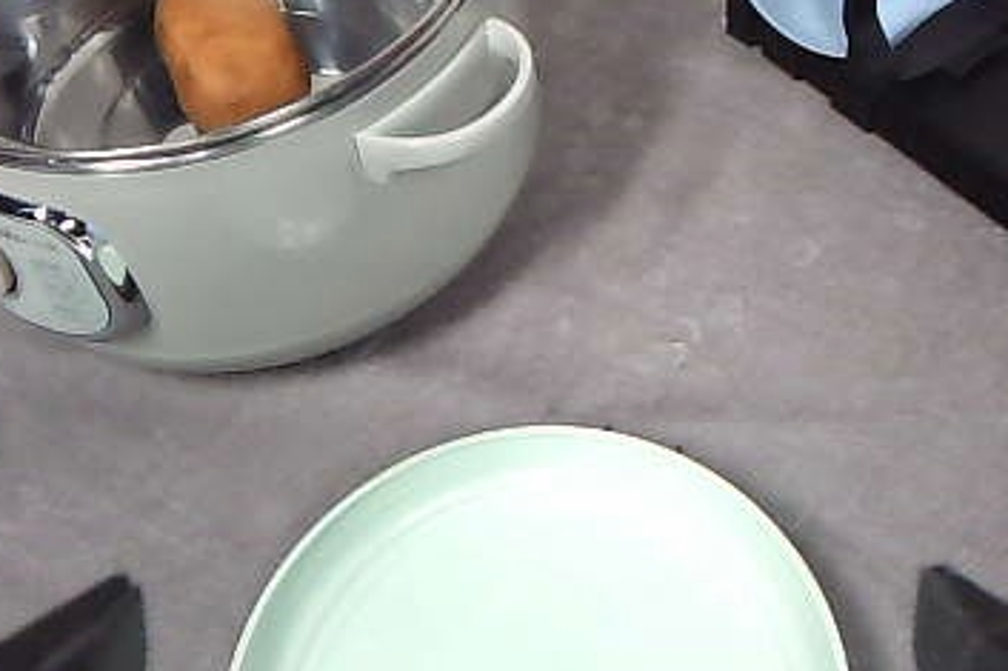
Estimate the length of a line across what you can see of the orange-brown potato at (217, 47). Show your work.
Actual size ≈ 5.1 cm
Edges: (168, 68), (287, 20)
Apparent size = √((287 - 168)² + (68 - 20)²) = 128 px
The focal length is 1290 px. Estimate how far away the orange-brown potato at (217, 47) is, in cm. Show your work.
Depth = focal length · actual size / apparent size = 1290 · 5.1 / 128 = 51.4 cm
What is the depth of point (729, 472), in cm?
48.0
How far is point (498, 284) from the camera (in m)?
0.547
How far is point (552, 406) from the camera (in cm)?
50.6
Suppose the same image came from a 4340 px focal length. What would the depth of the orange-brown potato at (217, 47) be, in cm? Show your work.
Depth = focal length · actual size / apparent size = 4340 · 5.1 / 128 = 172.9 cm
